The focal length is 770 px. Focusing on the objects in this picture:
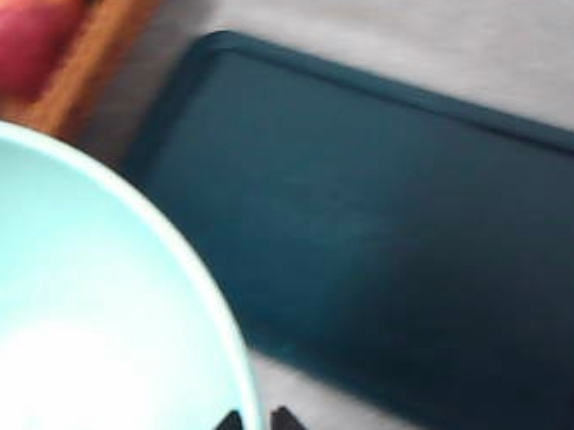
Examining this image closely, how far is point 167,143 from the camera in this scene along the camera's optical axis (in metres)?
0.427

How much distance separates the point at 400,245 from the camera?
0.379 metres

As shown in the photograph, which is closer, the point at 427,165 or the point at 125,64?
the point at 427,165

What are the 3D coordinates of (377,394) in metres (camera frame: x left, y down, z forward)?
(-0.041, 0.082, 0.349)

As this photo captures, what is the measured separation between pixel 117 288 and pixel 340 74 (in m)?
0.281

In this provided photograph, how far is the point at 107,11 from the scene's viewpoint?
394 mm

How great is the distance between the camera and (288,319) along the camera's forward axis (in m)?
0.373

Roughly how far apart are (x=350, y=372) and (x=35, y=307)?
0.209m

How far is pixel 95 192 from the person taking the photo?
0.136 meters

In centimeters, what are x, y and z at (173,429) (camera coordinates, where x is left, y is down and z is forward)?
(2.5, 4.7, 16.5)

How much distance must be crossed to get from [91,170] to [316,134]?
29.3 centimetres

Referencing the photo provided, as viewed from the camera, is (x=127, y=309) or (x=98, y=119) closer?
(x=127, y=309)

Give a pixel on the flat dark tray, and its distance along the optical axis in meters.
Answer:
[413,244], 0.378 meters

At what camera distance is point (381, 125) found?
408mm

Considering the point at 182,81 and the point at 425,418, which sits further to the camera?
the point at 182,81

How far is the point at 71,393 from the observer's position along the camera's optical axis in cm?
17.3

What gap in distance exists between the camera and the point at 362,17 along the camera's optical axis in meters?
0.440

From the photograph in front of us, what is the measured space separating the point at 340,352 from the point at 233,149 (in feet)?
0.415
